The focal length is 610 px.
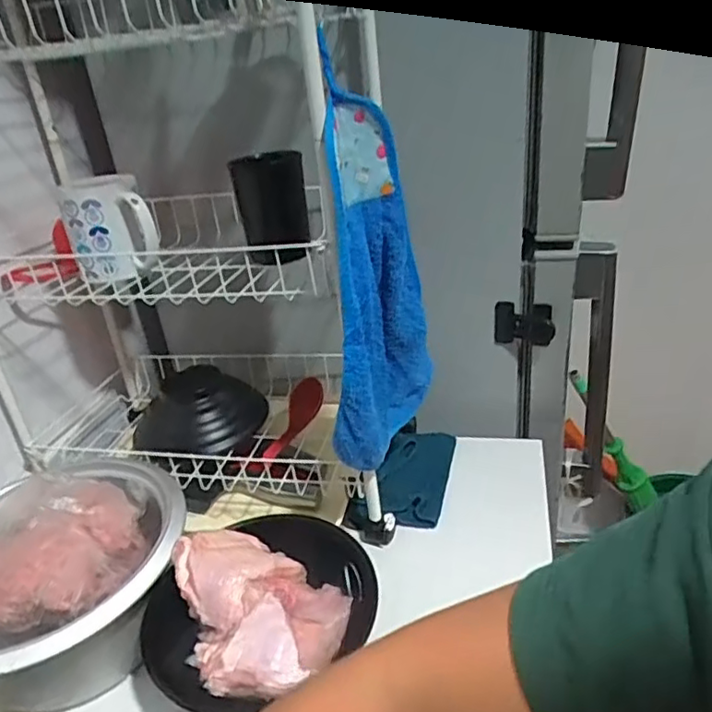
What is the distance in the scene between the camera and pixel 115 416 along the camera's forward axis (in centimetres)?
84.5

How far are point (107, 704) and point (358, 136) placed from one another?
517 millimetres

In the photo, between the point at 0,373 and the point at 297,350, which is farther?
the point at 297,350

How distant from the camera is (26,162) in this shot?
713 millimetres

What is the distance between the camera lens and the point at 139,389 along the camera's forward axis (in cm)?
86.7

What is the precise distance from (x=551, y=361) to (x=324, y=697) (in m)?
0.550

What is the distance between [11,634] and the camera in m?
0.518

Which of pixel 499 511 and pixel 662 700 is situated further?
pixel 499 511

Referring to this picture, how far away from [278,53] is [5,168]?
33.6 centimetres

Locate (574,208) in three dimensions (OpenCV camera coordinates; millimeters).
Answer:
(335, -226, 942)

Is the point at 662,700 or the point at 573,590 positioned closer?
the point at 662,700

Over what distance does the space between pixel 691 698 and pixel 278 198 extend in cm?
51.2

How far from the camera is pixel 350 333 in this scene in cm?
48.8

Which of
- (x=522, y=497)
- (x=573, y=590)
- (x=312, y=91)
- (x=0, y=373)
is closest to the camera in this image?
(x=573, y=590)

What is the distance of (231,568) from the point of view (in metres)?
0.503

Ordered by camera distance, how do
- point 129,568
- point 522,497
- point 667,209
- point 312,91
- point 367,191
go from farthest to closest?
1. point 522,497
2. point 667,209
3. point 129,568
4. point 367,191
5. point 312,91

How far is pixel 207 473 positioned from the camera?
66.1cm

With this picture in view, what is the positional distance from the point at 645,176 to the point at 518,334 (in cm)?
22.1

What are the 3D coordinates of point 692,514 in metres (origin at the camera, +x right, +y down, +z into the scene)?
(0.122, 0.058, 0.223)

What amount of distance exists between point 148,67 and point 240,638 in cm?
58.3

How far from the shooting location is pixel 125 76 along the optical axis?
68.3 cm

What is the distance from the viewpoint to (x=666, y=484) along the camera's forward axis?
155.2 cm

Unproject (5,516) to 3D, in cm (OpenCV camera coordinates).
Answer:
(-31.2, 14.2, 54.6)
